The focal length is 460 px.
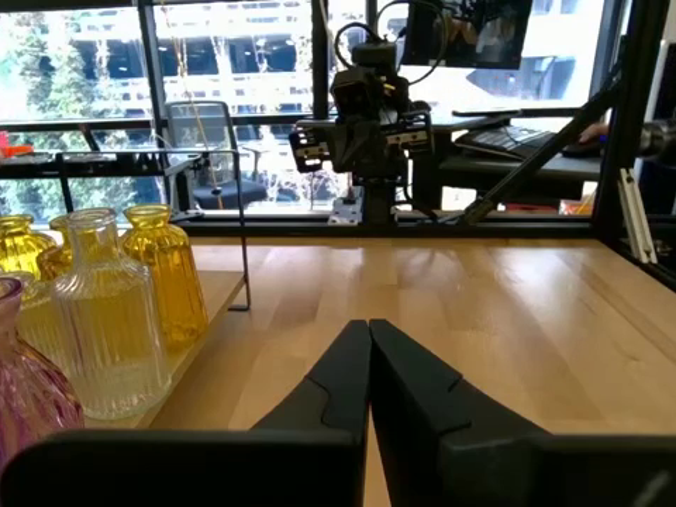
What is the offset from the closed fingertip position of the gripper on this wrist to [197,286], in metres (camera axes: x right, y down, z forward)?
(-0.121, 0.006, 0.260)

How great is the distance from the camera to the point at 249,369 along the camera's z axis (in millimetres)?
400

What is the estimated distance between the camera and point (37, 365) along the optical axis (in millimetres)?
224

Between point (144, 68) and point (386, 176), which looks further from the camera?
point (144, 68)

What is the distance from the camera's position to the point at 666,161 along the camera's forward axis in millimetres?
786

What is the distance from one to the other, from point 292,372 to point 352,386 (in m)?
0.34

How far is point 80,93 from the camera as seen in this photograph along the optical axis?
2.61 metres

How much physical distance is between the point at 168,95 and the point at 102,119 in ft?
1.39

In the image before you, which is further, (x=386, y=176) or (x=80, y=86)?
(x=80, y=86)

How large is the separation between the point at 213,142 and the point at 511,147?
2129mm

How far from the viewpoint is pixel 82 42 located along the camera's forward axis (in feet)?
8.35

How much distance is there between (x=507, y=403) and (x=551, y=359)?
0.272 ft

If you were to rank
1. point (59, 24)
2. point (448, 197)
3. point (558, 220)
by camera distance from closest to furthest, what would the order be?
point (558, 220), point (448, 197), point (59, 24)

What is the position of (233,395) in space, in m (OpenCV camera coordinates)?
(-0.086, 0.115, 0.367)

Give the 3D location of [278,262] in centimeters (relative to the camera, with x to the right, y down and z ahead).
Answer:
(-8.4, 1.3, 63.6)

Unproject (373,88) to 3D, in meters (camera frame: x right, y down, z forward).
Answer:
(0.043, -0.201, 0.558)

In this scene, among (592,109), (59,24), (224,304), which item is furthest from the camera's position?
(59,24)

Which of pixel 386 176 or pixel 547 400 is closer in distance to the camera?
pixel 547 400

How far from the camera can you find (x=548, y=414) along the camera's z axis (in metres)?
0.34

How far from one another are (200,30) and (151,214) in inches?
103.47

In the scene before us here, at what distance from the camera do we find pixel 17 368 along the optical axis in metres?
0.21

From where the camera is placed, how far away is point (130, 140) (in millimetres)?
2671

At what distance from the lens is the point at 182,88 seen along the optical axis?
2639 millimetres

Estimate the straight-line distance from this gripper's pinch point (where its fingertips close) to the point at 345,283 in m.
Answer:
0.46

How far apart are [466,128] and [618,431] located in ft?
2.62

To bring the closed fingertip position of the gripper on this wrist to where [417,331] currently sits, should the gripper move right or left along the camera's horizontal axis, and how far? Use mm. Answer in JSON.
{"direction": "right", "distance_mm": 73}

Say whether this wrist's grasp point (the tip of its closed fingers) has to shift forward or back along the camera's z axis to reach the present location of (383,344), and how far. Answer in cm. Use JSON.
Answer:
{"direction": "back", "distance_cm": 2.0}
